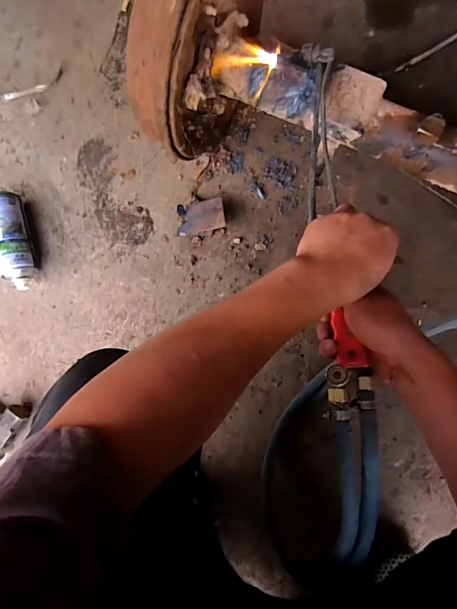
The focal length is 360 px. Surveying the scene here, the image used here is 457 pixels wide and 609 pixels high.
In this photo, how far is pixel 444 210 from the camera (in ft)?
2.163

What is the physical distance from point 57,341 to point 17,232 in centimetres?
21.8

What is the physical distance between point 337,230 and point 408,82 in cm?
54.8

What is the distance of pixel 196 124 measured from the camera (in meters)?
0.586

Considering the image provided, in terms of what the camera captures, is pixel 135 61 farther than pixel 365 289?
Yes

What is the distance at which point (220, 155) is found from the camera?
2.304 ft

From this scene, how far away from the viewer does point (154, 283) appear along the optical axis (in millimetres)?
701

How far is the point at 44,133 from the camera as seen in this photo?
73.4 cm

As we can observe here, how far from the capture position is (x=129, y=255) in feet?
2.325

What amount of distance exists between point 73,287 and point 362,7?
31.43 inches

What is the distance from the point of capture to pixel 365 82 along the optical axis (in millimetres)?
489

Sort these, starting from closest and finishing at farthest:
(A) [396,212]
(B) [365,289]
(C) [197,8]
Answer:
1. (B) [365,289]
2. (C) [197,8]
3. (A) [396,212]

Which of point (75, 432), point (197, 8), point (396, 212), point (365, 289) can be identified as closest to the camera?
point (75, 432)

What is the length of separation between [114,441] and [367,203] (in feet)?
2.063

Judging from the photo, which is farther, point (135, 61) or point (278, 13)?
point (278, 13)

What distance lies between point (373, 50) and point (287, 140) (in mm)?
249

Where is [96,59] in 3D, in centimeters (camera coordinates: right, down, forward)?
(-27.4, -50.9, 73.4)

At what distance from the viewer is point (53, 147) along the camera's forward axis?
73.2 cm

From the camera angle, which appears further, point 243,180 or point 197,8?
point 243,180

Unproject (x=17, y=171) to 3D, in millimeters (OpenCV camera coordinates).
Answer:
(-432, -273, 735)

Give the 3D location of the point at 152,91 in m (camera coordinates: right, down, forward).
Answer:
(-0.102, -0.286, 0.476)

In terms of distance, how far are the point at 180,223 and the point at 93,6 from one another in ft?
1.666

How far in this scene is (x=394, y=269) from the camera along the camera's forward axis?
2.225 ft
